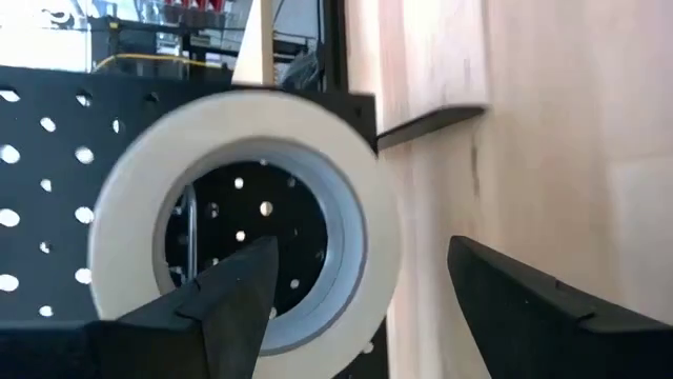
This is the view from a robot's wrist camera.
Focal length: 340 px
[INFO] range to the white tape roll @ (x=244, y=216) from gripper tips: 5.7 cm
